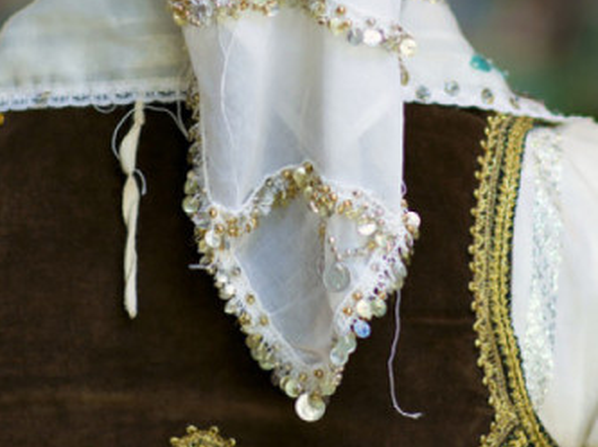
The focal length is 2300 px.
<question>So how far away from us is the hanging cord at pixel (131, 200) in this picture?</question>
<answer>41.3 inches.</answer>
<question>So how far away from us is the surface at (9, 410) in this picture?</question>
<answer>41.3 inches.</answer>
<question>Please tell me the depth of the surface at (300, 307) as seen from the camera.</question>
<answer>40.0 inches.</answer>
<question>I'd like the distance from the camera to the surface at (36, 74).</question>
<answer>42.9 inches.</answer>
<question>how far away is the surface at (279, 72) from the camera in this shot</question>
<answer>39.8 inches.</answer>
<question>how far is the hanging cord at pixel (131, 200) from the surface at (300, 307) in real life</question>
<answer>3.7 inches.</answer>
